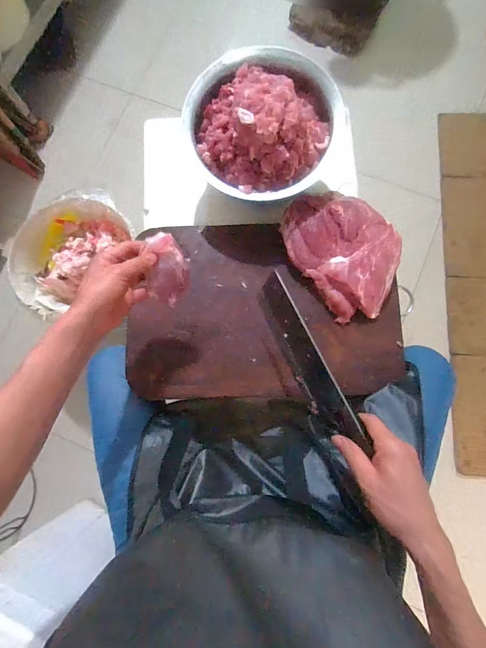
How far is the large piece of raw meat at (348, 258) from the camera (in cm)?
56.8
